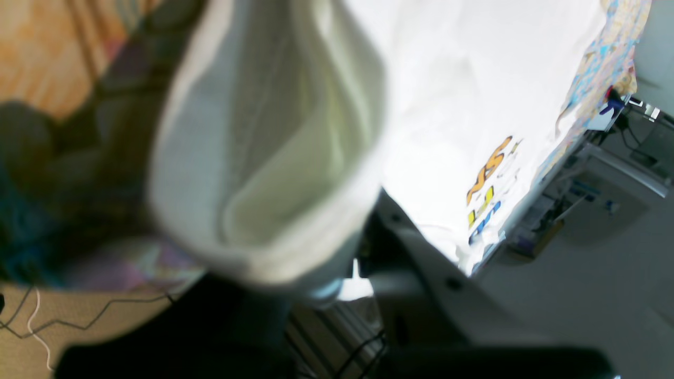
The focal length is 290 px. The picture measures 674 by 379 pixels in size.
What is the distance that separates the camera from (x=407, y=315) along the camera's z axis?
0.240 ft

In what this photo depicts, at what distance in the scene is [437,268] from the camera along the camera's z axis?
0.228ft

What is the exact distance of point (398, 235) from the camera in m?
0.08

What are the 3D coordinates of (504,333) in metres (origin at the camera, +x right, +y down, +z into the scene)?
(0.031, 0.027, 0.054)

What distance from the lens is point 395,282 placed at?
0.08 metres

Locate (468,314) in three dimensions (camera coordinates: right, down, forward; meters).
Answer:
(0.025, 0.024, 0.057)

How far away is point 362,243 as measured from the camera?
3.86 inches

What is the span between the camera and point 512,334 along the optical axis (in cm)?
5.5

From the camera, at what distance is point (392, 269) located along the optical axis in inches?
3.21

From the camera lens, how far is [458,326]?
2.13 inches

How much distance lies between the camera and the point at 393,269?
8.1cm
